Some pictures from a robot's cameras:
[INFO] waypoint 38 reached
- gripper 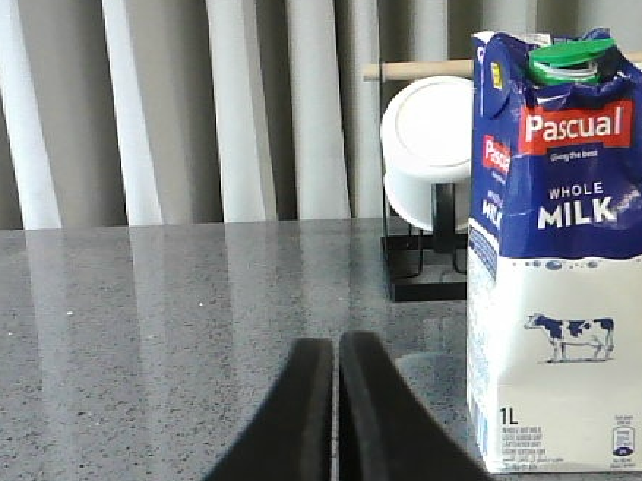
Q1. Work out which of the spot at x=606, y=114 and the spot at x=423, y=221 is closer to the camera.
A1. the spot at x=606, y=114

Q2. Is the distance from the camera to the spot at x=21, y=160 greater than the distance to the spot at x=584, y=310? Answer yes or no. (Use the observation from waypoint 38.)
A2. yes

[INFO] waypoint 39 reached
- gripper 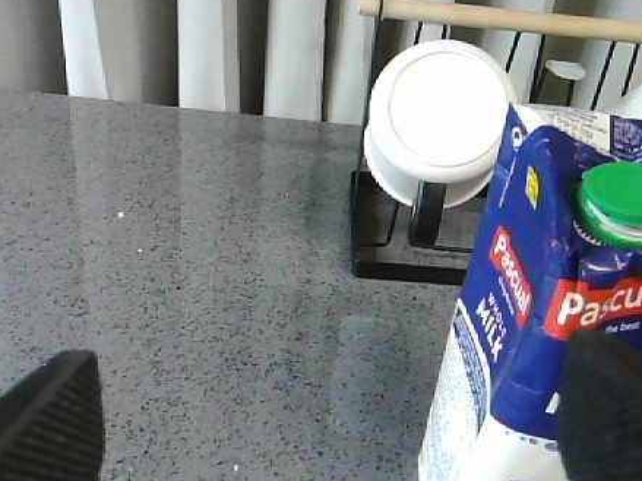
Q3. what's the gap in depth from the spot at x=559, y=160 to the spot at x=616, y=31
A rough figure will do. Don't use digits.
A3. twenty-two centimetres

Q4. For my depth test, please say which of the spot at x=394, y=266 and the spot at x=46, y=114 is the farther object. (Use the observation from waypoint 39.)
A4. the spot at x=46, y=114

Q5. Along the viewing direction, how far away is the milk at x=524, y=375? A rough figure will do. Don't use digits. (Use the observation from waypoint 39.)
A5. twenty-four centimetres

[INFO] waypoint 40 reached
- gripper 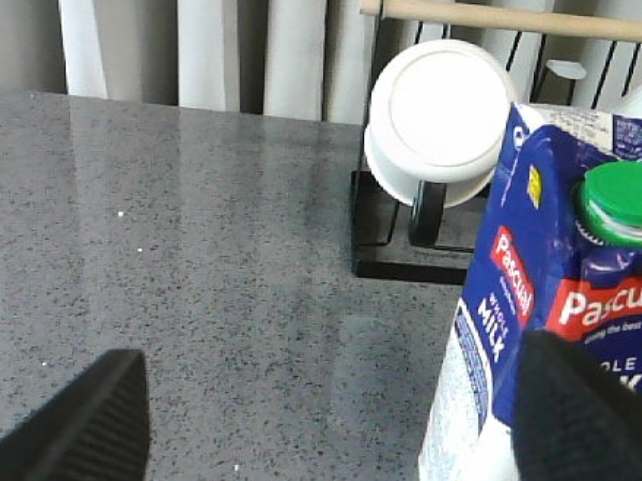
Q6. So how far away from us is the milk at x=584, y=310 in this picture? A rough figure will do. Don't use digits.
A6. twenty-two centimetres

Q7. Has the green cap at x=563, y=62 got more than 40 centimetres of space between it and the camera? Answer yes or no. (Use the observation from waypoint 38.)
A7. no

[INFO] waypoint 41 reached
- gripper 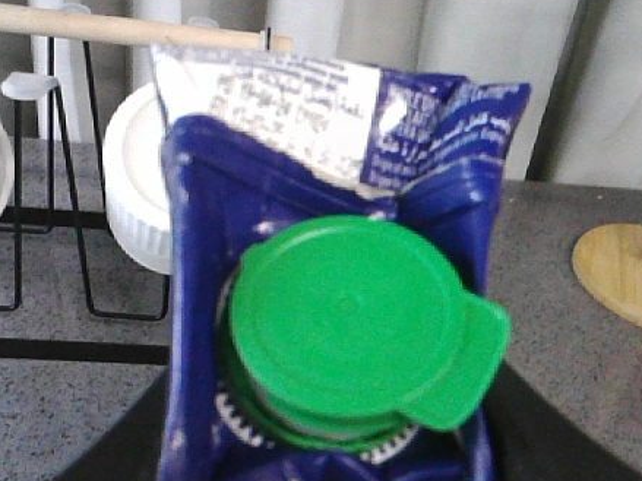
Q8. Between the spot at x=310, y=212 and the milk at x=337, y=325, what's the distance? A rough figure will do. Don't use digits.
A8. two centimetres

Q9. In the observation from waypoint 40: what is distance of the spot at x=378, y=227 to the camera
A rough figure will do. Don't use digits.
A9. fifty-four centimetres

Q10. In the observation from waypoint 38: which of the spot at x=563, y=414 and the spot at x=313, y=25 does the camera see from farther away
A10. the spot at x=313, y=25

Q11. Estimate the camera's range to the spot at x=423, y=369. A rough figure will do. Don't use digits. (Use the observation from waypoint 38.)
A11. forty-five centimetres

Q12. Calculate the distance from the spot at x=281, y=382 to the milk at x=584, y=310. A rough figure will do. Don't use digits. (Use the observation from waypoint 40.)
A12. twenty-two centimetres

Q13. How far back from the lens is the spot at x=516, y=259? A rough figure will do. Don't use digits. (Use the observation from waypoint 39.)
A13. twenty-six centimetres

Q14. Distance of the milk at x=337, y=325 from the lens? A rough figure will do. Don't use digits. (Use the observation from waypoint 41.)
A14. eight centimetres

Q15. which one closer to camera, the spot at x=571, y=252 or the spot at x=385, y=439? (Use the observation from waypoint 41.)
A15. the spot at x=385, y=439

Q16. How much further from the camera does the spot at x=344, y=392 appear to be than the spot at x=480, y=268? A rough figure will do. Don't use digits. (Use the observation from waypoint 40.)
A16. eleven centimetres

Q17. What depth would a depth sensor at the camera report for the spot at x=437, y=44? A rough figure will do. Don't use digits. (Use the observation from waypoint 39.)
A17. forty-one centimetres

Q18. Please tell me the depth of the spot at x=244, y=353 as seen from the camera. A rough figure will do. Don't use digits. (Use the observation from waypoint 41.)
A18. eight centimetres

